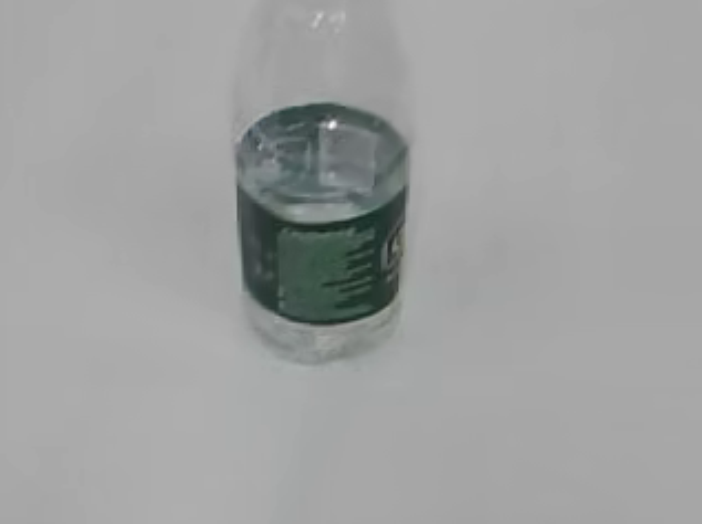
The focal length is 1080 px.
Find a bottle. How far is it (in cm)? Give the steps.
Location: (324, 78)
Edges: (233, 114), (408, 114)
Apparent span = 408 - 233 = 175 px
Physical span: about 5.4 cm
Distance from the camera = focal length * physical span / apparent span = 1080 * 5.4 / 175 = 33.3 cm
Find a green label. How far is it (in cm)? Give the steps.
Location: (317, 275)
Edges: (244, 256), (401, 256)
Apparent span = 401 - 244 = 157 px
Physical span: about 5.4 cm
Distance from the camera = focal length * physical span / apparent span = 1080 * 5.4 / 157 = 37.1 cm
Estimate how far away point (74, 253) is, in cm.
44.1
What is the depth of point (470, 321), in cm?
42.8
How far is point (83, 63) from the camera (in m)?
0.510
